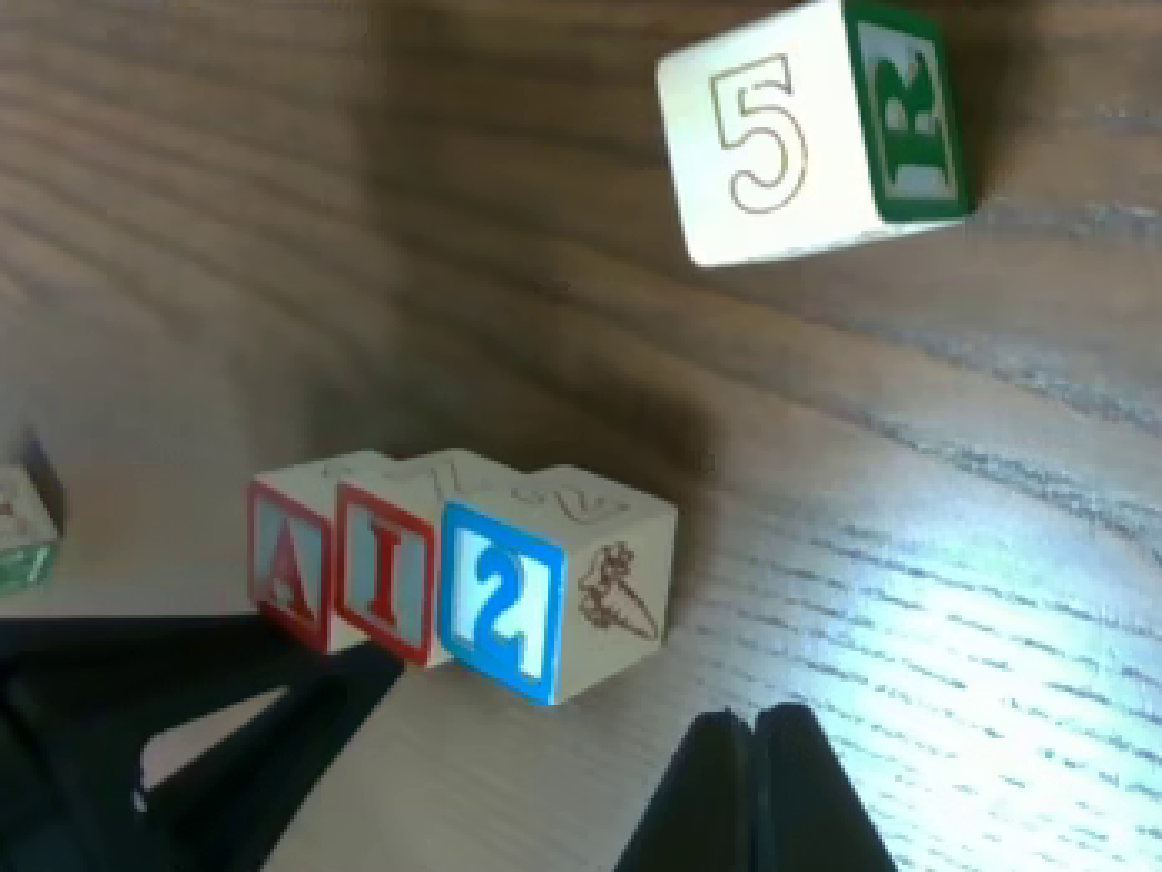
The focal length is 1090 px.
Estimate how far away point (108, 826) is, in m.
0.184
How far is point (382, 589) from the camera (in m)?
0.200
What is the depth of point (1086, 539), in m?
0.154
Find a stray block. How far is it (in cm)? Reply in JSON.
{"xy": [559, 542], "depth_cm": 17.5}
